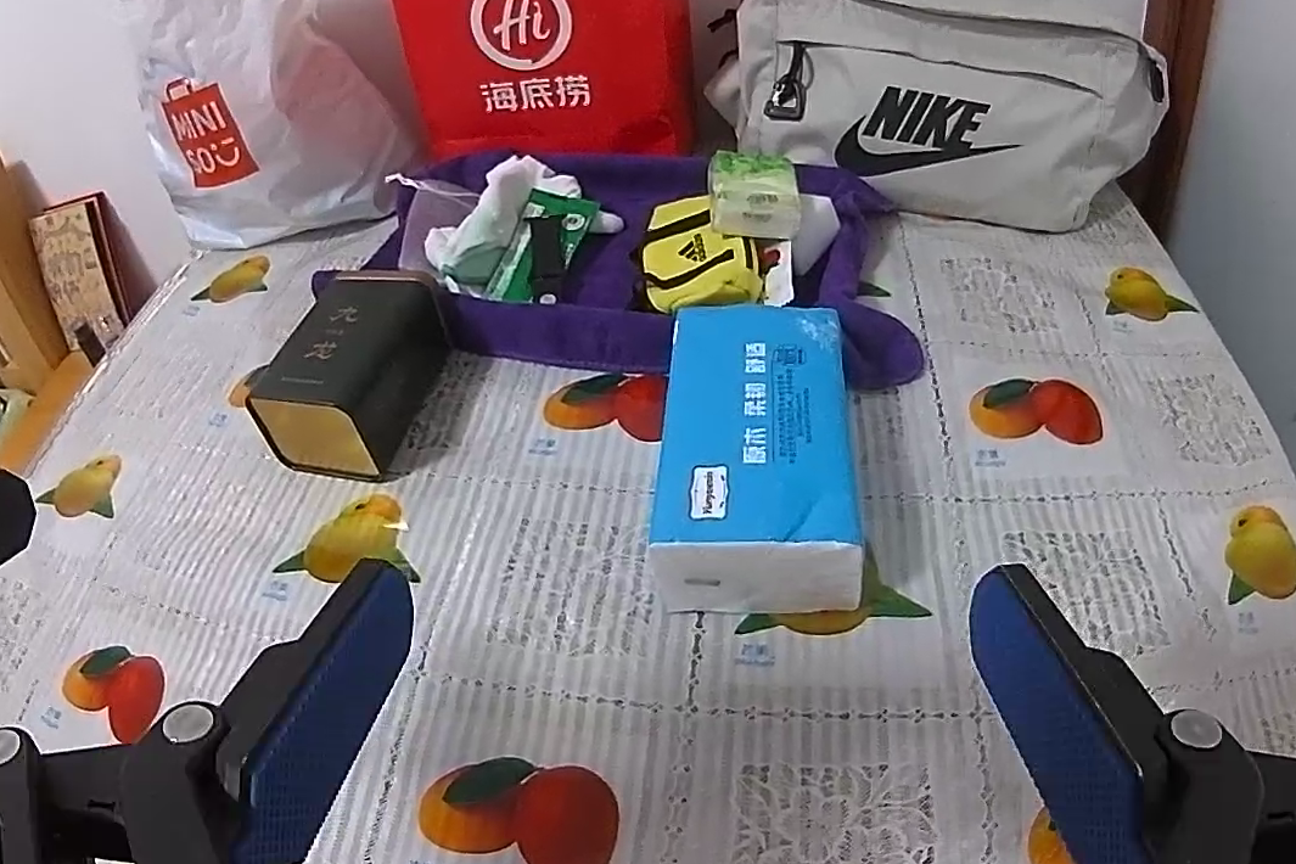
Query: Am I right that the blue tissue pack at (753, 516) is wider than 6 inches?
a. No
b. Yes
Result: a
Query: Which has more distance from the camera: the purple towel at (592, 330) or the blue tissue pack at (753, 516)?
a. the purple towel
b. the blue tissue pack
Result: a
